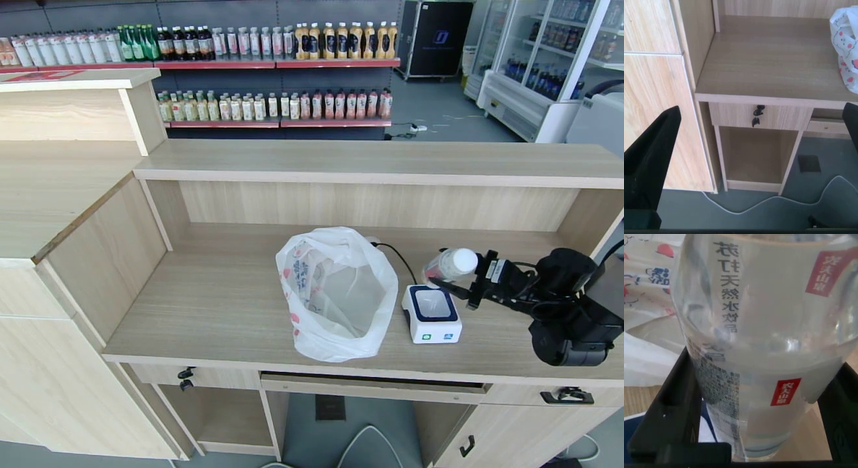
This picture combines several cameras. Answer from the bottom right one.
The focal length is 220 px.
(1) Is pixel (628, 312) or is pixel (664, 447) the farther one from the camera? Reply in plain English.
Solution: Pixel (628, 312) is more distant.
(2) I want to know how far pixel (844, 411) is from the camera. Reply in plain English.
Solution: Looks like 0.079 m.
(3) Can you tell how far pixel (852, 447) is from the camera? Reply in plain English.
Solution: 0.074 m or so.
